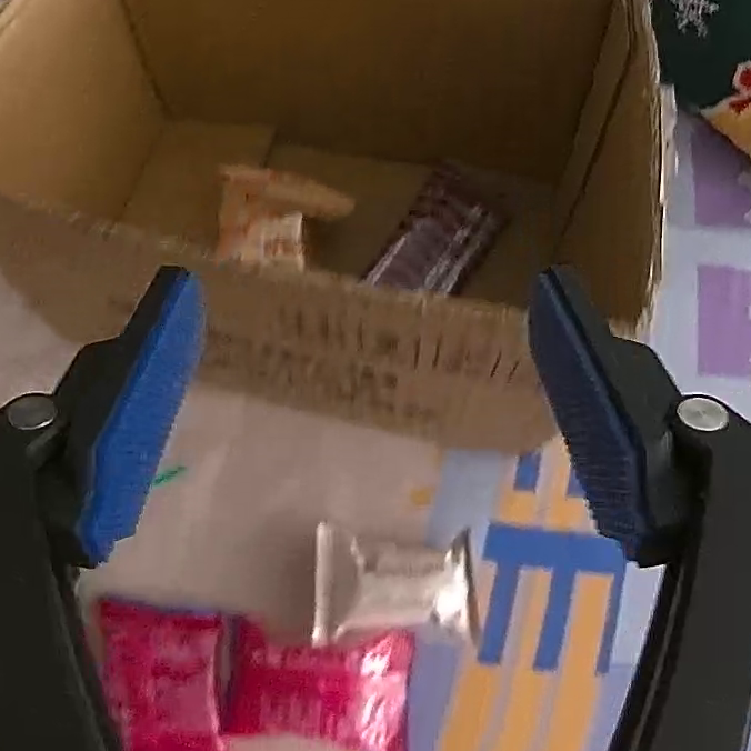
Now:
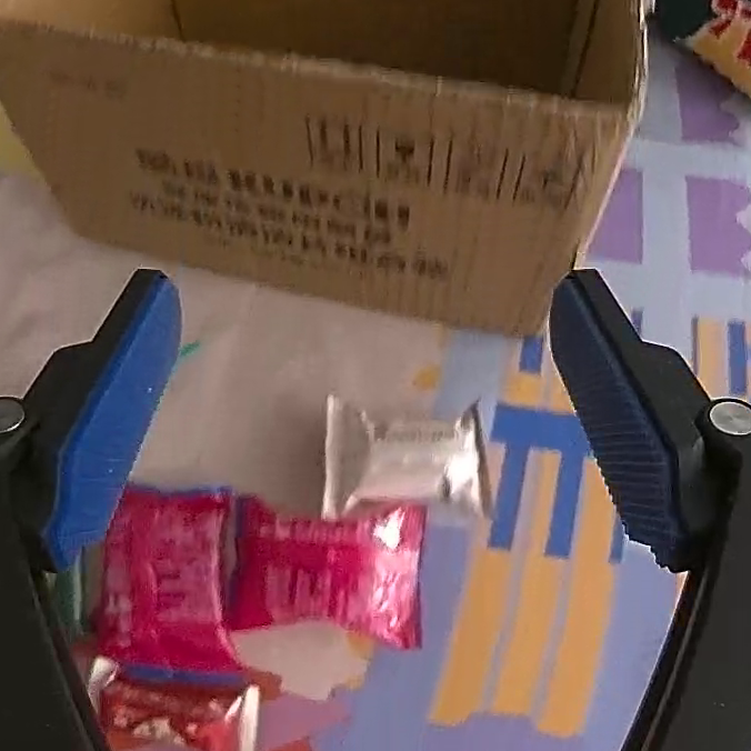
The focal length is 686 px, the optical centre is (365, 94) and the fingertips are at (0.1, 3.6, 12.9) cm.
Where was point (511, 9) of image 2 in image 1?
[515, 100]
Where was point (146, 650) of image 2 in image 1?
out of view
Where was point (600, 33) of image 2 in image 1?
[614, 150]
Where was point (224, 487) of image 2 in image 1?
[218, 607]
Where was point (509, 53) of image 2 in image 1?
[512, 141]
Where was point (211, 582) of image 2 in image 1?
[207, 697]
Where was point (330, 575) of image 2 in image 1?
[320, 702]
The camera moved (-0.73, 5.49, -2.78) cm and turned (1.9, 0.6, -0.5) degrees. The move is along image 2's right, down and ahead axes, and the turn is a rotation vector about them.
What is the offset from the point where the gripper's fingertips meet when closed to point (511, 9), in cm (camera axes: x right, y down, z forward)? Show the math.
In image 1: (515, 100)
Lens distortion: small
Without the rotation = (515, 100) rotated by (-1.9, -0.6, 0.5) degrees = (507, 124)
Parallax in y = 124 - 9 = 115 px
Pixels from centre = 124 - 94 = 30 px
Depth = (focal length * move down - pixels from centre * move ahead) / parallax = (686 * 5.49 - 30 * (-2.78)) / 115 = (3766.14 - (-83.4)) / 115 = 3849.54 / 115 = 33.5 cm
Right of the camera ~ 7.3 cm
Down from the camera ~ -4.2 cm
Offset = (right, down, depth) - fingertips = (7.3, -4.2, 33.5) - (0.1, 3.6, 12.9) = (7.2, -7.8, 20.6) cm
Is that point where the fingertips would close? no
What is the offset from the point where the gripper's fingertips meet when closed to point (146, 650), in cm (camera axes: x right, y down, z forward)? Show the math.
In image 1: out of view, so can't triangulate
Estimated depth ~ 17.7 cm
Right of the camera ~ -7.9 cm
Down from the camera ~ 20.1 cm
Offset = (right, down, depth) - fingertips = (-7.9, 20.1, 17.7) - (0.1, 3.6, 12.9) = (-8.0, 16.5, 4.8) cm
Is that point where the fingertips would close? no
